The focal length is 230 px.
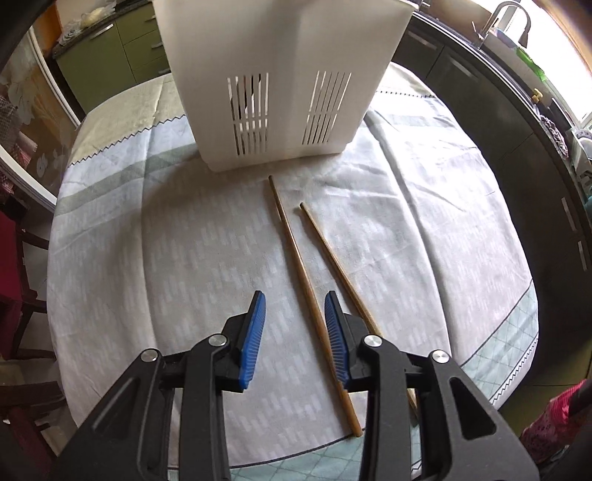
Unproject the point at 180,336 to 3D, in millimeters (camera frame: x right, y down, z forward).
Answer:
(-84, 69, 142)

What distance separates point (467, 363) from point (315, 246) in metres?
0.196

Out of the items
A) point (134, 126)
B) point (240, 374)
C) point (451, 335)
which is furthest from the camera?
point (134, 126)

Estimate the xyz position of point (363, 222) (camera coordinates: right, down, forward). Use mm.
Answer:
(59, -16, 185)

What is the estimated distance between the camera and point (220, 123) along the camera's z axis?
0.133 meters

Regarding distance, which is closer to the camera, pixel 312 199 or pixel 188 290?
pixel 188 290

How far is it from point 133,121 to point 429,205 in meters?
0.357

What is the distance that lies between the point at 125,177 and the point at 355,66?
0.736ft

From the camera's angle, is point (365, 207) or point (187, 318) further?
point (365, 207)

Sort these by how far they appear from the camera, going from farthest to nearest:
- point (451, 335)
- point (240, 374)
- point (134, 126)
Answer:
point (134, 126) → point (451, 335) → point (240, 374)

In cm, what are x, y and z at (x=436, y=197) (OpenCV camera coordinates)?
(15.1, -4.8, 20.5)

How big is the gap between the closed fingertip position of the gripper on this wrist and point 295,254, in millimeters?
46

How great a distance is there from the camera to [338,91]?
0.128 meters

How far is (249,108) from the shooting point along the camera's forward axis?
0.417ft

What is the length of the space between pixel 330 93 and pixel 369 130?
0.115m

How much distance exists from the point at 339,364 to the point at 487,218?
0.275 metres

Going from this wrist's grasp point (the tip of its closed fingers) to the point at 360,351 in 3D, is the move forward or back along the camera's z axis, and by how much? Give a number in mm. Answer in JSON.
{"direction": "back", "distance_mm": 58}

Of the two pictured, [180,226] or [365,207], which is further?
[365,207]

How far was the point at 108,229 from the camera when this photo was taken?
0.524 feet

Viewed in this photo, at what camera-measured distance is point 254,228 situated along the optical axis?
0.572ft

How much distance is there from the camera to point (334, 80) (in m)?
0.117

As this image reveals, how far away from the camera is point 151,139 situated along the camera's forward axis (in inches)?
7.67

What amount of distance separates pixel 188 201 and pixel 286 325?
127 mm

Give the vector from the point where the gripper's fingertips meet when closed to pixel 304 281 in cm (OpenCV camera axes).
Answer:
(0.8, -0.7, 3.2)

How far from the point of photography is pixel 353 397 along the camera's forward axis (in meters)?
0.140

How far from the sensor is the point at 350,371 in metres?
0.065

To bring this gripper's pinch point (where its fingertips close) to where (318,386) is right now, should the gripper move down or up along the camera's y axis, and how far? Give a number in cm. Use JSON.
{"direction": "down", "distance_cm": 7.0}
